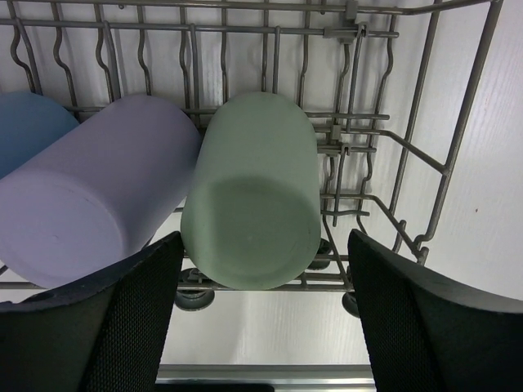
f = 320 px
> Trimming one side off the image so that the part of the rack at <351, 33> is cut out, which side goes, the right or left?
right
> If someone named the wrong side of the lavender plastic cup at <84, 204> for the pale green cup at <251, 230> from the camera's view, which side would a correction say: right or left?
right
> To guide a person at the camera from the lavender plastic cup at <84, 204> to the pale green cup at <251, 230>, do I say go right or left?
right
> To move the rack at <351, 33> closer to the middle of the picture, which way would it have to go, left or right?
left
